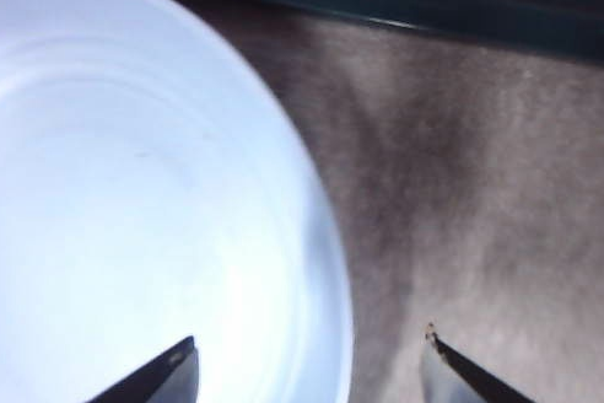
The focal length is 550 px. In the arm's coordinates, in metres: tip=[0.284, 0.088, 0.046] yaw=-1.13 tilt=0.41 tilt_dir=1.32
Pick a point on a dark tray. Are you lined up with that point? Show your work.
Dark tray: pixel (485, 1)
Spot straight below the gripper: (339, 324)
Gap right in the image ~ 0.036 m
Gap up in the image ~ 0.087 m
Image right, in the arm's axes = (cos(yaw), sin(yaw)) = (cos(-1.13), sin(-1.13)) = (0.427, -0.904)
Image up, in the arm's axes = (-sin(yaw), cos(yaw)) = (0.904, 0.427)
Move = gap right * image right + gap up * image up = 0.036 * (0.427, -0.904) + 0.087 * (0.904, 0.427) = (0.094, 0.005) m
Target = tip + move = (0.284, 0.088) + (0.094, 0.005) = (0.378, 0.093) m
Distance to move = sqrt(0.094**2 + 0.005**2) = 0.094 m
Lined up (within 0.02 m)? 0.094 >= 0.02, so no
